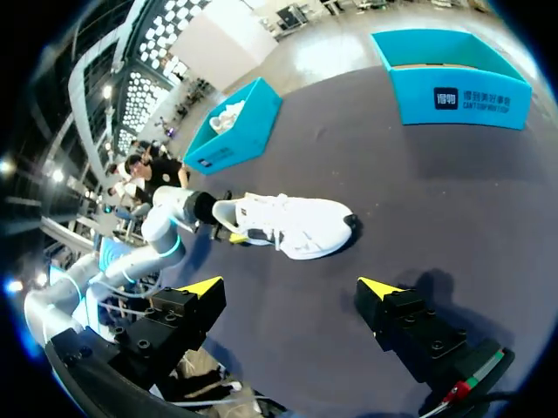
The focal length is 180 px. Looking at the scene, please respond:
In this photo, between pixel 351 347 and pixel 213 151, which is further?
pixel 213 151

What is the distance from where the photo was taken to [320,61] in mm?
2336

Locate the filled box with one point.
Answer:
[235,131]

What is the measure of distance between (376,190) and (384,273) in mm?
149

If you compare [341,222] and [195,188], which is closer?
[341,222]

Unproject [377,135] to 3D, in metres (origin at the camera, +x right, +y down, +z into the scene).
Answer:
(0.189, -0.174, 0.346)

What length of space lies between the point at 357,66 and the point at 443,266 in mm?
2705

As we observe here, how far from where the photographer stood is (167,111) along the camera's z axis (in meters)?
4.987

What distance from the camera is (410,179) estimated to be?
0.278m

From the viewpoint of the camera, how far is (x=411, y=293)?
0.066 meters

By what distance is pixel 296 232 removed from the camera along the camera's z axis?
296mm

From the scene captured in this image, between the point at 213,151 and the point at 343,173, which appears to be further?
the point at 213,151

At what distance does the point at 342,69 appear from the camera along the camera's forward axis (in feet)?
6.296

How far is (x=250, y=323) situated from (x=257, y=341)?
0.155 feet

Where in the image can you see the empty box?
[462, 91]

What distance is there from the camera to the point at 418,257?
23.1 centimetres

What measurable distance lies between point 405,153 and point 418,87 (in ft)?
0.461

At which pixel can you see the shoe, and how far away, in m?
(288,225), 0.304 m

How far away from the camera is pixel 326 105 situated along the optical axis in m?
0.476

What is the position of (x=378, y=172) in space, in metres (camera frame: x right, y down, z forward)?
(0.168, -0.079, 0.319)
